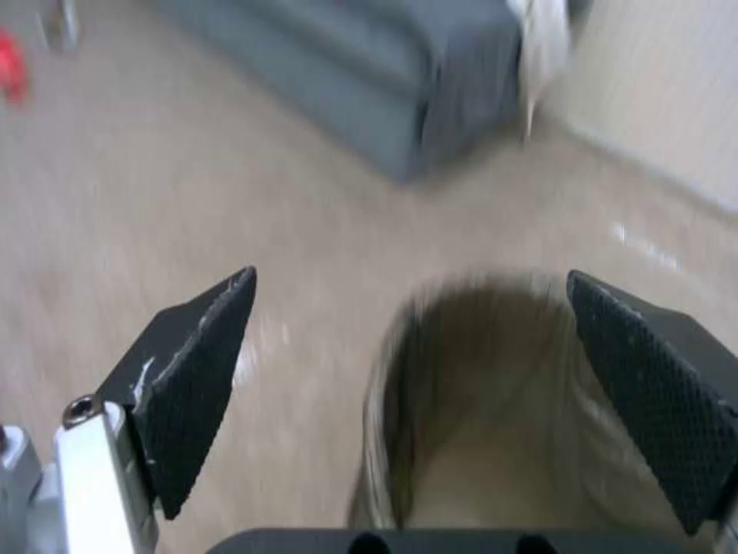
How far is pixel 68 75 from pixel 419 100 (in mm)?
885

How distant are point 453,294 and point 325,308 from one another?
1.160 ft

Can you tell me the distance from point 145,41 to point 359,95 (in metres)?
0.77

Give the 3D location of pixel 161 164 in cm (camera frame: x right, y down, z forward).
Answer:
(-43.2, -18.8, 77.8)

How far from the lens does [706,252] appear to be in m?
0.93

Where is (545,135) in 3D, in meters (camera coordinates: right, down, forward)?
(0.554, -0.357, 1.201)

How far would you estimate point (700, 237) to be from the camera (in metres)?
0.97

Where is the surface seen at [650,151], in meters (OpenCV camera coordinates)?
(0.868, -0.312, 1.174)

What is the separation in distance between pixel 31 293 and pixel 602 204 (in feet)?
3.90

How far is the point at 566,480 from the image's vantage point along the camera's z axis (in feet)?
1.14

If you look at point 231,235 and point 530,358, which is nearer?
point 530,358

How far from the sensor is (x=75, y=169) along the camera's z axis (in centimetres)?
72.2

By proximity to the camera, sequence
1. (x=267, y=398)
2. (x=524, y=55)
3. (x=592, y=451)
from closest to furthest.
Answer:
(x=592, y=451), (x=267, y=398), (x=524, y=55)

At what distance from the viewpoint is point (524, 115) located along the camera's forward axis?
107.3 centimetres

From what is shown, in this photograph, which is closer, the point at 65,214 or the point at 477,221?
the point at 65,214

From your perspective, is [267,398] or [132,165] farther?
[132,165]

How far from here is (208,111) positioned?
3.097ft

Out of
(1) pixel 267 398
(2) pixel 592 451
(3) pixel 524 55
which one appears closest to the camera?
(2) pixel 592 451

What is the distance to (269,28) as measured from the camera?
0.96 m

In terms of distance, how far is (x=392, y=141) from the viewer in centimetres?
82.4

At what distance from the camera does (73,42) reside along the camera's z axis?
1063mm

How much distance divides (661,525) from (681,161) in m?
1.19

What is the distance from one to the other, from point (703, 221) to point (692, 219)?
32mm
